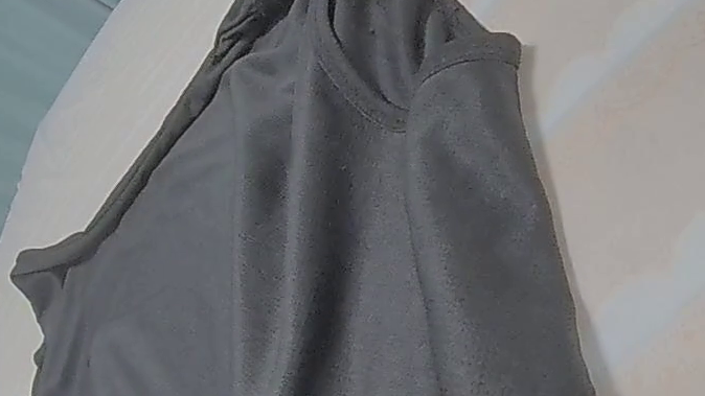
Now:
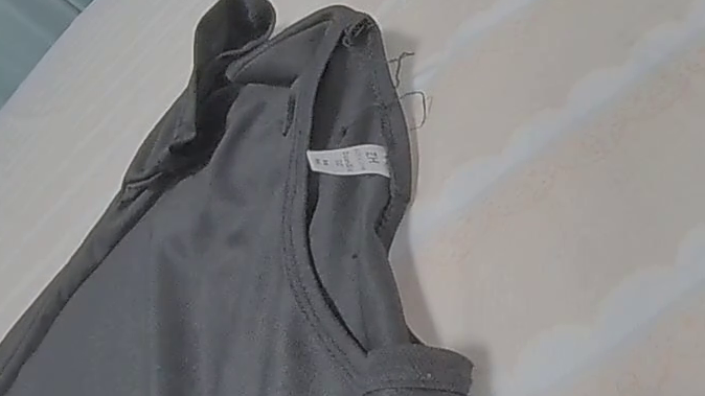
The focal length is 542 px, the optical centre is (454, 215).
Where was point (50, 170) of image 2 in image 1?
[117, 119]
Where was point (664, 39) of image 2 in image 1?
out of view
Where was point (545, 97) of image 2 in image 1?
out of view
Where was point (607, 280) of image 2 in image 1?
out of view
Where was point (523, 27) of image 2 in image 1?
out of view
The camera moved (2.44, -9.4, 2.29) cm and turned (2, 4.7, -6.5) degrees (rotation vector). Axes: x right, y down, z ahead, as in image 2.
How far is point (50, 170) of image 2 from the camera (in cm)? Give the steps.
Same point in image 1: (117, 119)
Lens distortion: too large to triangulate
Depth ≈ 54.2 cm
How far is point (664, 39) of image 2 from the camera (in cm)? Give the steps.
Same point in image 1: out of view, so can't triangulate
Depth ≈ 19.0 cm
